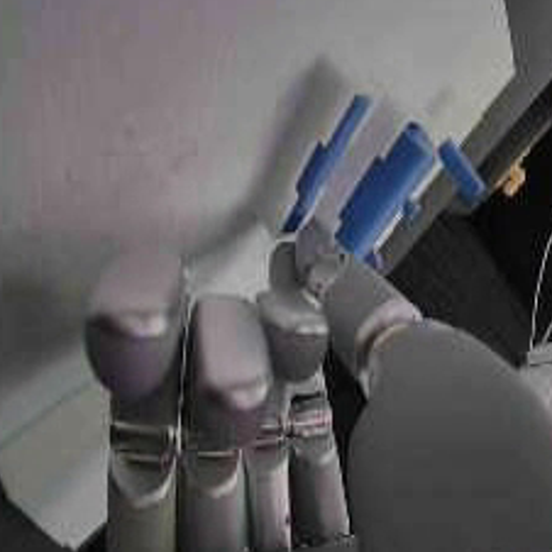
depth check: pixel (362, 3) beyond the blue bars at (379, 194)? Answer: no
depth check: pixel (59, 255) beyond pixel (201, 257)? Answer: no
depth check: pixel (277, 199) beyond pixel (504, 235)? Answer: no
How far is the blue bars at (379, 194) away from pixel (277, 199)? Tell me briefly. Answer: As the crow flies, the blue bars at (379, 194) to pixel (277, 199) is 43 mm.
